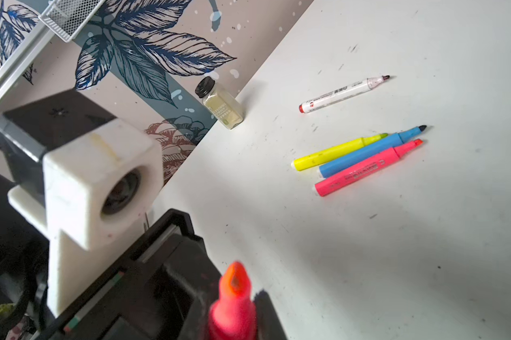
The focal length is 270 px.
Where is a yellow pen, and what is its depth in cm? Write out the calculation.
Position in the image: (336, 152)
Edge pixels: (293, 167), (387, 135)
Apparent span = √((387 − 293)² + (167 − 135)²) = 99 px
Real span ≈ 11.9 cm
Depth = focal length × real span ÷ apparent span = 270 × 11.9 ÷ 99 = 32.5 cm
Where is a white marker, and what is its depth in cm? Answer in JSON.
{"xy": [343, 93], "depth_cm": 39.2}
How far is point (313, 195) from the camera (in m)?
0.344
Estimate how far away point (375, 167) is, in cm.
30.2
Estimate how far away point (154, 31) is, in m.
0.601
